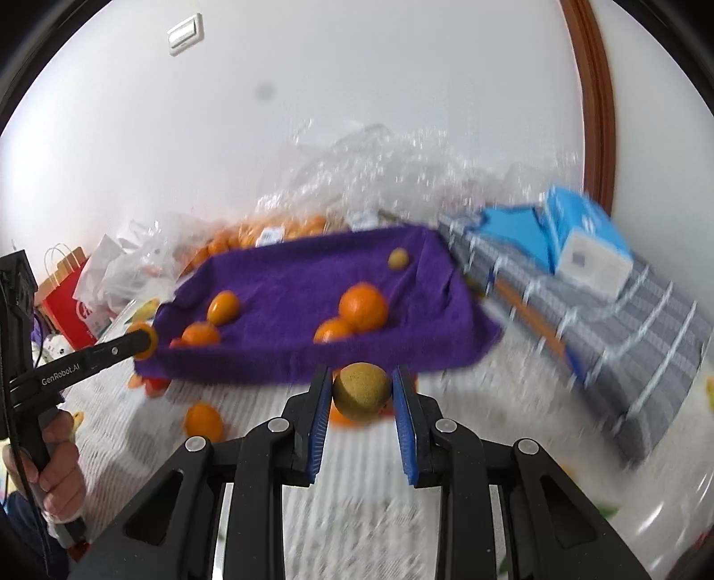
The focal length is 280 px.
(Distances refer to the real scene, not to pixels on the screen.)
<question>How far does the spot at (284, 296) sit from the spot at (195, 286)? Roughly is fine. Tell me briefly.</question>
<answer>I'd say 14 centimeters.</answer>
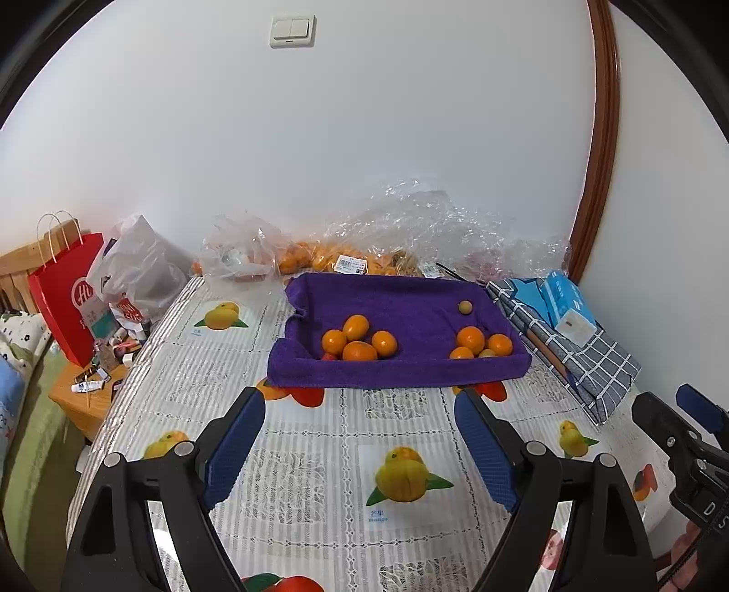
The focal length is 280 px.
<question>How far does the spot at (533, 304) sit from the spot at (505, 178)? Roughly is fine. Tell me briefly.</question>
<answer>I'd say 31 centimeters.</answer>
